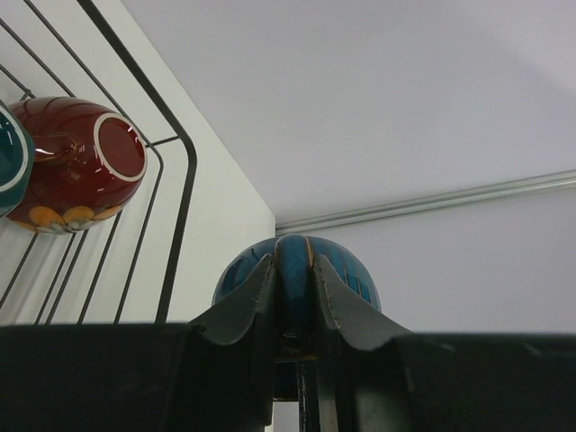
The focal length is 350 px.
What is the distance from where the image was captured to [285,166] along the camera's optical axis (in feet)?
2.58

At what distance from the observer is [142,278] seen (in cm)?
42.4

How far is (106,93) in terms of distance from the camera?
1.373 ft

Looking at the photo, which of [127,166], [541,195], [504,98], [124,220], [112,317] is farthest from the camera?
[541,195]

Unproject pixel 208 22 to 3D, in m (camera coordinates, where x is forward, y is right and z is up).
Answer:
(0.504, -0.122, 0.281)

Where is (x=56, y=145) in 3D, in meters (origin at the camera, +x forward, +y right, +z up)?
(0.237, -0.161, 0.049)

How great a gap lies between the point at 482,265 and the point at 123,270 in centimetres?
74.2

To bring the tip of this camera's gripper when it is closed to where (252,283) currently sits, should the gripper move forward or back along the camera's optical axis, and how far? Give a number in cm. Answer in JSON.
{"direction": "back", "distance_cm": 4.3}

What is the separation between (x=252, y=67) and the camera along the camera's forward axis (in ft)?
1.87

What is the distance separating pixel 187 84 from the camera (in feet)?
1.95

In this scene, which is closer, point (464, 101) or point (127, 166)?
point (127, 166)

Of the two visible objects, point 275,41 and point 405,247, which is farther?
point 405,247

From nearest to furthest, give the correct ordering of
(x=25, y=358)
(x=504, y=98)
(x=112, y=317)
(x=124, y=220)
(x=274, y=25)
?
(x=25, y=358) < (x=112, y=317) < (x=124, y=220) < (x=274, y=25) < (x=504, y=98)

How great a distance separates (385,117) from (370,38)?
0.17 metres

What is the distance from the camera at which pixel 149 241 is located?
0.45 metres

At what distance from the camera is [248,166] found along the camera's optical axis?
785 millimetres

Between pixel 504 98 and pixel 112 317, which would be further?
pixel 504 98

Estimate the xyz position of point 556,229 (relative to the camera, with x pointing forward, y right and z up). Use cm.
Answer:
(78.5, 59.6, -3.0)

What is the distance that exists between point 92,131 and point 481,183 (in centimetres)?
85.3

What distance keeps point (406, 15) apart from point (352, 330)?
0.55 m

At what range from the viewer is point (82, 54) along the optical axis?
394mm

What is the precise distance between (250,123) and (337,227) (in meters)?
0.41

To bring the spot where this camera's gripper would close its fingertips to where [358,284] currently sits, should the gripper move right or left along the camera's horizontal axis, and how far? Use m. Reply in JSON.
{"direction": "right", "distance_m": 0.028}

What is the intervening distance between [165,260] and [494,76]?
60.5 cm

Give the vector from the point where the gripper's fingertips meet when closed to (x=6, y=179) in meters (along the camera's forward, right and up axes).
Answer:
(0.007, -0.130, 0.036)

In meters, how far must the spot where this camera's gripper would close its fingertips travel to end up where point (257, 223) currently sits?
0.69

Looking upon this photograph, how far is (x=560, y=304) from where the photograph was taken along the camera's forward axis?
0.71 m
